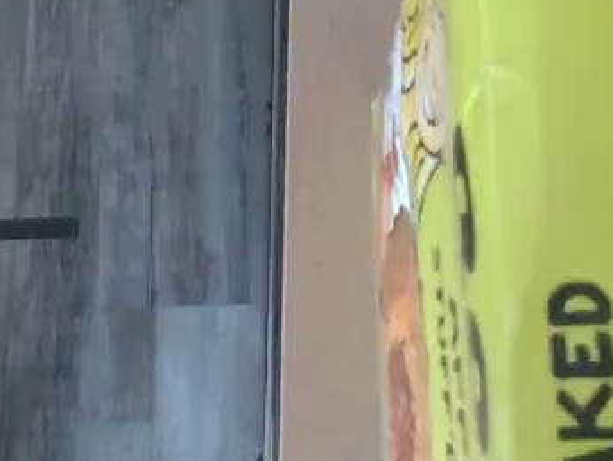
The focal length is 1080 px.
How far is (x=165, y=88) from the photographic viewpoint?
1022 mm

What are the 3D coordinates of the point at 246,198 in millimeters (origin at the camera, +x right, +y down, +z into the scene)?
(-56, -30, 1010)

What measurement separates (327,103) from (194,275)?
2.398 ft

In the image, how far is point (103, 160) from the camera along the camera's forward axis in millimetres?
1009

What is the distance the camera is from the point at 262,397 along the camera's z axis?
982 mm

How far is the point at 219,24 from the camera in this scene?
1034 millimetres

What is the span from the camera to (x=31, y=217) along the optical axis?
1.00 meters

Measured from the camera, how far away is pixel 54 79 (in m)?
1.02

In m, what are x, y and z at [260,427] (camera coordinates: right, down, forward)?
(-0.040, 0.175, 0.978)

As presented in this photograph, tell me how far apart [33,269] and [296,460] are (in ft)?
2.52

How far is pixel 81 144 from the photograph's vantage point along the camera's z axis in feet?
3.31

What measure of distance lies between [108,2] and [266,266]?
11.50 inches

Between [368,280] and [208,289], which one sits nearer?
[368,280]

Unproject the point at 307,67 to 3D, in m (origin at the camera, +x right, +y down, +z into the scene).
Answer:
(0.000, -0.042, 0.278)

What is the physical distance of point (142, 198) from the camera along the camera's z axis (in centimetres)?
100.5

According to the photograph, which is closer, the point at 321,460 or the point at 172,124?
the point at 321,460

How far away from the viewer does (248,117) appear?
102.2 cm

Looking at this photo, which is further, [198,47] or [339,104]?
[198,47]

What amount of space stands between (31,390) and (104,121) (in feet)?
0.81

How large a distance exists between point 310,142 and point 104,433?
0.74m

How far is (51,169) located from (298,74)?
0.76 meters
